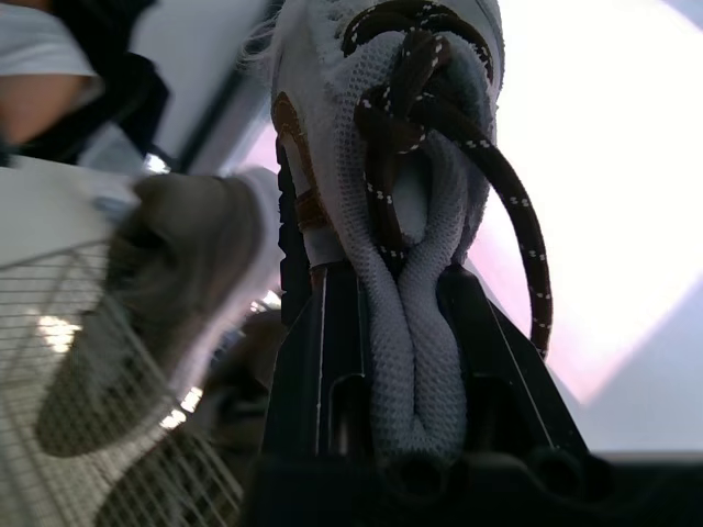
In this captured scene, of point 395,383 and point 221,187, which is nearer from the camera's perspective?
point 395,383

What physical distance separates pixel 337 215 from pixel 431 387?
0.032m

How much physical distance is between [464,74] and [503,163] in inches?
0.68

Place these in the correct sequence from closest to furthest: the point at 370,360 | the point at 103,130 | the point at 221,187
the point at 370,360, the point at 221,187, the point at 103,130

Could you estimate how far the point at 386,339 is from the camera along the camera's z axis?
0.065 meters

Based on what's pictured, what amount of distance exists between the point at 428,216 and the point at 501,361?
2.7 centimetres

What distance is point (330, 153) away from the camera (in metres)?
0.075

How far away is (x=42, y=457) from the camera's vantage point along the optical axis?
1.106ft

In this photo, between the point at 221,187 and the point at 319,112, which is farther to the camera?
the point at 221,187

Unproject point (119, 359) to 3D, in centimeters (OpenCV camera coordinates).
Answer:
(-15.9, 6.7, 29.0)

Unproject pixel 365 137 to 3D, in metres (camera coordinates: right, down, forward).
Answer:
(0.002, -0.020, 0.070)

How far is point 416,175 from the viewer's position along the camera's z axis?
7.7 cm

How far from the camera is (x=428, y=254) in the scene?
0.074 metres

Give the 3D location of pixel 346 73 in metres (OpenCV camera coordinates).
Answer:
(-0.001, -0.033, 0.075)

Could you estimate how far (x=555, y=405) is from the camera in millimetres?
59

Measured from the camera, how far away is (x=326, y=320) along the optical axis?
6.6 centimetres

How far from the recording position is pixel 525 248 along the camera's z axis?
0.244 ft

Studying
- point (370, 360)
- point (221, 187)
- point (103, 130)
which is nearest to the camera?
point (370, 360)

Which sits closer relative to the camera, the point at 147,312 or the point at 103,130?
the point at 147,312

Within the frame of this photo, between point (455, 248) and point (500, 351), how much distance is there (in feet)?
0.067

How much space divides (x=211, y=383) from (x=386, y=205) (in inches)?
7.44

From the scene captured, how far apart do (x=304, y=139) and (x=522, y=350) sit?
5.7 cm

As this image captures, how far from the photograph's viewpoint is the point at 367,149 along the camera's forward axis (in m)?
0.071
